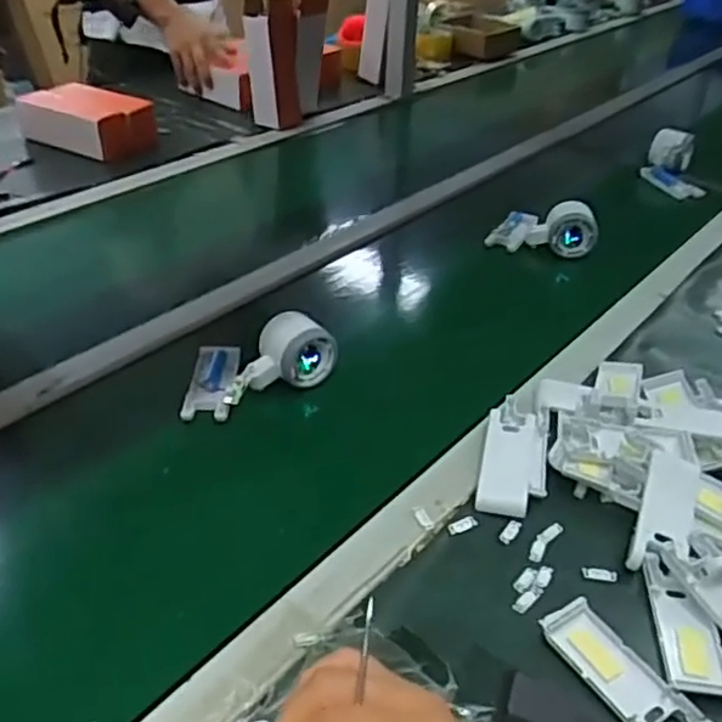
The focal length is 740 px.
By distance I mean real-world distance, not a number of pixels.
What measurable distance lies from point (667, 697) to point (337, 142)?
121.4 centimetres

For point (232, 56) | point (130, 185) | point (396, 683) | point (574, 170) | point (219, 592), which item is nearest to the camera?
point (396, 683)

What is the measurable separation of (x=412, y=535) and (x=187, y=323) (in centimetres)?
36.4

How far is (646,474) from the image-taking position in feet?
1.863

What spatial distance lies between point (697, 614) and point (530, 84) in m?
1.591

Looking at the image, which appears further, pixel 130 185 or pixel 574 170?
pixel 574 170

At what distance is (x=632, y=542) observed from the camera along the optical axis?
53.9 centimetres

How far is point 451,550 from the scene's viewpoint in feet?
1.778

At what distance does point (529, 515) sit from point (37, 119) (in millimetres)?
985

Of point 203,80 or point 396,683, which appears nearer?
point 396,683

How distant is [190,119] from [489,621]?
3.539 ft

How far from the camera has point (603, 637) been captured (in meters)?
0.484

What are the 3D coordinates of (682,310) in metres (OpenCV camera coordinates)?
(0.333, -0.052, 0.770)

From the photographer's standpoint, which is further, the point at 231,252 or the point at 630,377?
the point at 231,252

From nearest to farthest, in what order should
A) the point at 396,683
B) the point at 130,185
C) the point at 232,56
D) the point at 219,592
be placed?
the point at 396,683, the point at 219,592, the point at 130,185, the point at 232,56

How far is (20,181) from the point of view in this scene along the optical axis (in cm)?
116.3

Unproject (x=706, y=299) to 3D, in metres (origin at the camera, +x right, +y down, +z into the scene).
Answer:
(0.388, -0.069, 0.833)

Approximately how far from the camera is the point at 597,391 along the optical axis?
0.664 m

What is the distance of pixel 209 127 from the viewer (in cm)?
128.7

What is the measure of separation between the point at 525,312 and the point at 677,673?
48.2 centimetres

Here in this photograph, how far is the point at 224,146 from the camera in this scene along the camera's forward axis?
3.936 feet

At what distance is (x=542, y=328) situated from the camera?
82.6 centimetres

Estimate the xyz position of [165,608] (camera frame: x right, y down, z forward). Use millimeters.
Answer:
(-146, 185, 555)
